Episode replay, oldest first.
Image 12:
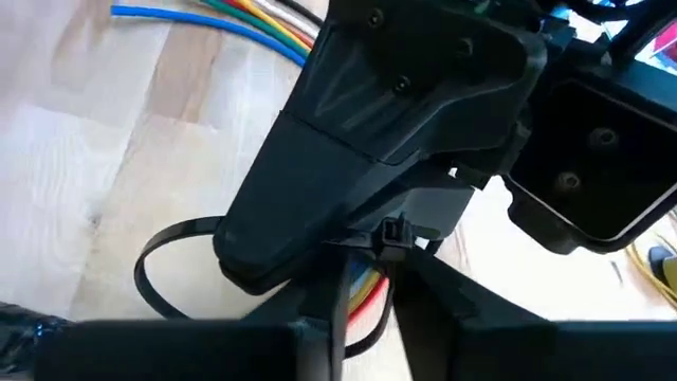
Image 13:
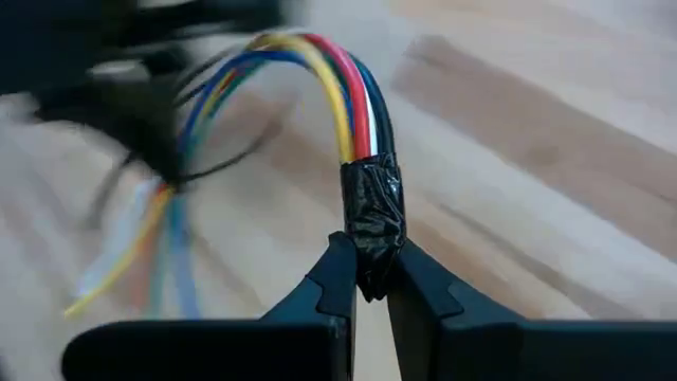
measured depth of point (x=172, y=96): 0.170m.
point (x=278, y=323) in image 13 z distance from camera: 0.034m.
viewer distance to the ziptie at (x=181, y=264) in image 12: 0.152m.
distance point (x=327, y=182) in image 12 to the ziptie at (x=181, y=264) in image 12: 0.098m.
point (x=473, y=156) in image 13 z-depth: 0.204m.
